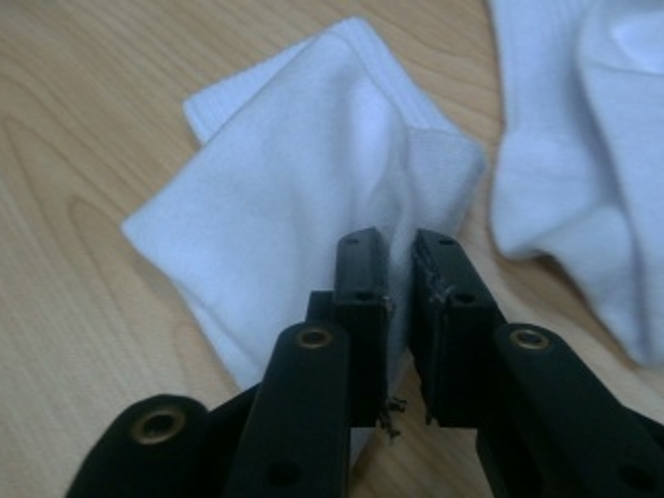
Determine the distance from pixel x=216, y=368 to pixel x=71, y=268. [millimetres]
63 millimetres
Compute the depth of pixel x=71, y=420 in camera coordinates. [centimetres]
11.8 centimetres
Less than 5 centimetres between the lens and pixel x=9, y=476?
nope
